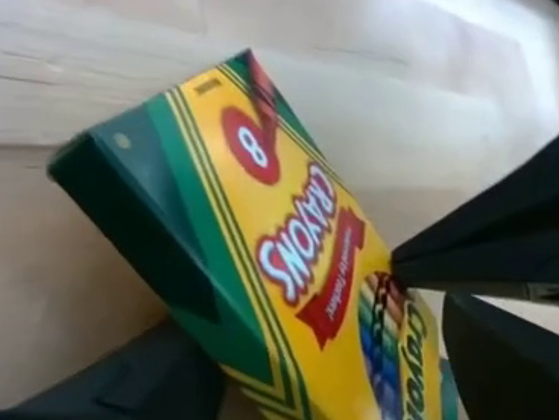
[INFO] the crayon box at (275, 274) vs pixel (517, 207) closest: crayon box at (275, 274)
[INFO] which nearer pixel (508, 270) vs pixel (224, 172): pixel (224, 172)
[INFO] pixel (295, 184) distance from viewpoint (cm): 10.8
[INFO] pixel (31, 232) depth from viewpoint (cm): 9.0
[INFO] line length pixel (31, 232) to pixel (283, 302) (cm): 4.8
